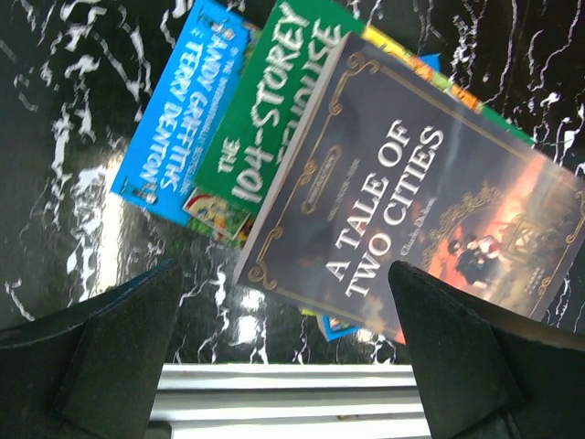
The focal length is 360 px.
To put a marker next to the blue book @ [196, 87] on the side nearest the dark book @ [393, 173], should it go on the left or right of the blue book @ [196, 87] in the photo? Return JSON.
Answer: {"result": "right"}
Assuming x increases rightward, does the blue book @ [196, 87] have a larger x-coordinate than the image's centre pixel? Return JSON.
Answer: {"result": "no"}
